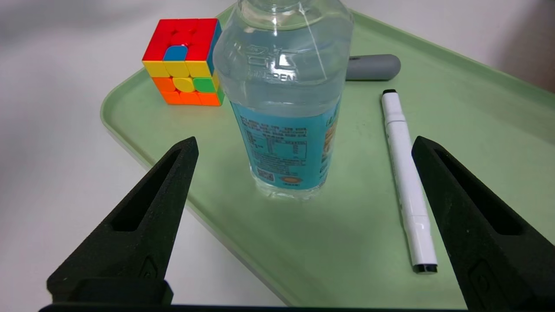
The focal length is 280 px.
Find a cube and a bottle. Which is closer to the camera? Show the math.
Cube: pixel (178, 64), depth ≈ 22.6 cm
Bottle: pixel (282, 49), depth ≈ 10.9 cm
Depths: 10.9 < 22.6
Answer: bottle
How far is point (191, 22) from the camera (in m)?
0.247
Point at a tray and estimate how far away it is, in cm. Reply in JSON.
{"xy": [322, 246], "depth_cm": 19.9}
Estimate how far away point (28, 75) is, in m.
0.314
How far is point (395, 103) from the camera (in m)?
0.239
